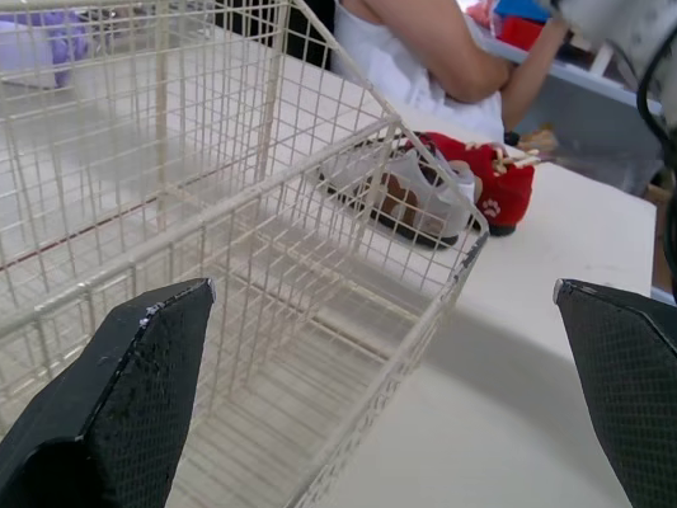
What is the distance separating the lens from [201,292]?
0.092m

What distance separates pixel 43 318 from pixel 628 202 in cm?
66.2

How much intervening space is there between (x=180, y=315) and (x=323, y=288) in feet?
0.881

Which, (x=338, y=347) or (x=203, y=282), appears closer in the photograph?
(x=203, y=282)

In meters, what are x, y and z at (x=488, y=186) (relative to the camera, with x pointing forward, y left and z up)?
(0.466, -0.139, 0.064)

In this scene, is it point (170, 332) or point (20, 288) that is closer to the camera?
point (170, 332)

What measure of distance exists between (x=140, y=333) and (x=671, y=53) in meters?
0.283

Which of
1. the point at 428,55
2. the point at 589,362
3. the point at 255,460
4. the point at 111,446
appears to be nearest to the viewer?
the point at 111,446

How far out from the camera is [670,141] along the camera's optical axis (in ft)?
0.893

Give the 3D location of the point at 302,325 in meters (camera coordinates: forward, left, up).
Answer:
(0.322, 0.023, -0.046)

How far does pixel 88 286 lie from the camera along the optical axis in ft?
0.391

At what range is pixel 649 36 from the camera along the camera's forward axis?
0.245 m

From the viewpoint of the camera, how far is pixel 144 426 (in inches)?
2.69

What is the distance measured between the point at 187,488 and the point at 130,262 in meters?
0.149

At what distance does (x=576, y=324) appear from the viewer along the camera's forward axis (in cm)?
9.4

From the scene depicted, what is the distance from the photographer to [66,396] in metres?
0.060

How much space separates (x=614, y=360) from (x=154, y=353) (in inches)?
2.81

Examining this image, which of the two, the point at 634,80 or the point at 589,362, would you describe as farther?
the point at 634,80

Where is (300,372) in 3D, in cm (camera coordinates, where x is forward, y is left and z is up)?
(29.4, 2.2, -7.0)

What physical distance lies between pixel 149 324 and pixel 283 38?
22.7cm

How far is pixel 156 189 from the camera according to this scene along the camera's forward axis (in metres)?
0.373

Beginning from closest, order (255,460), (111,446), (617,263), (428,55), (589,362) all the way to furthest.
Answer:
(111,446)
(589,362)
(255,460)
(617,263)
(428,55)

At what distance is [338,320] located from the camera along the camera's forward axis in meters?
0.333
